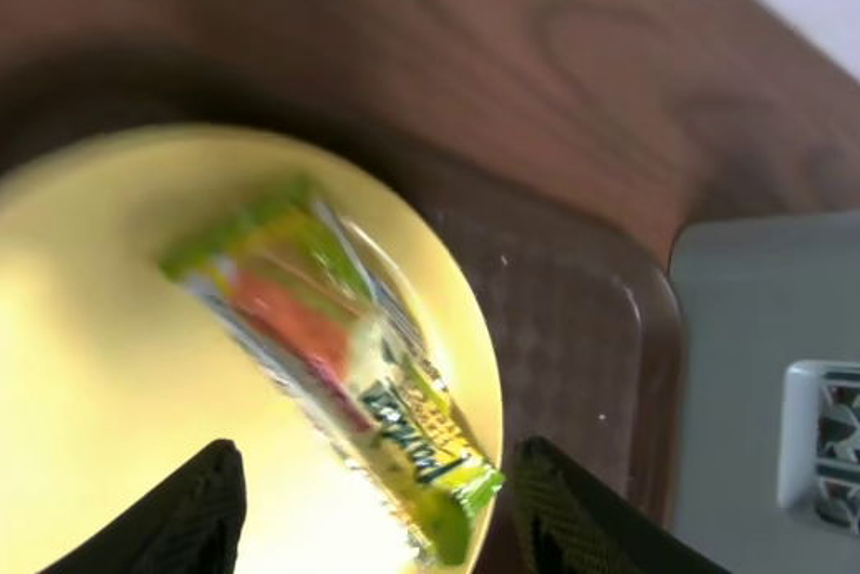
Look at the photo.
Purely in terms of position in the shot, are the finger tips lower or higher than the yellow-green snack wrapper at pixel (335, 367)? lower
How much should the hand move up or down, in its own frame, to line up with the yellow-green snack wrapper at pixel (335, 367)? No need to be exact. 3 cm down
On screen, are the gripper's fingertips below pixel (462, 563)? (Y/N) N
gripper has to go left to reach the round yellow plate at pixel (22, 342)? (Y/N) Y
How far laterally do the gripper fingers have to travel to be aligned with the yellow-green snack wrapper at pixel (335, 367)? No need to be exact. 1 cm left
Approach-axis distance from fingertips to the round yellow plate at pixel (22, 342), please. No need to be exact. 5 cm
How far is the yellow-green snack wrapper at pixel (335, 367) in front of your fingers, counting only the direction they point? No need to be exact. 7 cm
